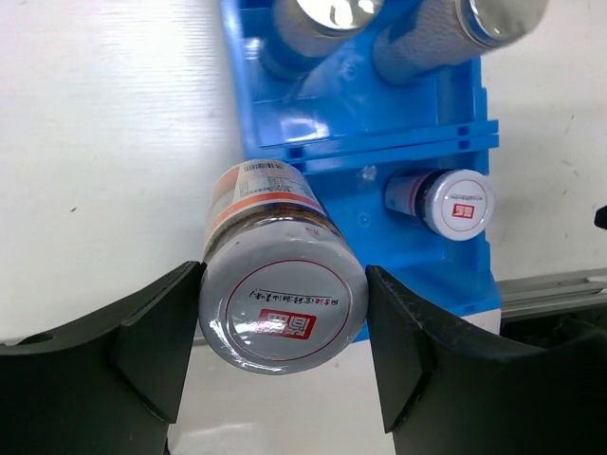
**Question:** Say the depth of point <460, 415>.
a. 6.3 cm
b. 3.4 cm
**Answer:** a

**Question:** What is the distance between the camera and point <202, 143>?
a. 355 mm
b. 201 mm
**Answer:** a

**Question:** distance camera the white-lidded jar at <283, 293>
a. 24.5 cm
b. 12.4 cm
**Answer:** b

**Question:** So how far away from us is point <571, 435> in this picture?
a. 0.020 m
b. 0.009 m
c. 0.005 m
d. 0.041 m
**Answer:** d

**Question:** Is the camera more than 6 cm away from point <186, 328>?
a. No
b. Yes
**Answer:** b

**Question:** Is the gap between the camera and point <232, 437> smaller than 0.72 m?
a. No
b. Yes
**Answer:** b

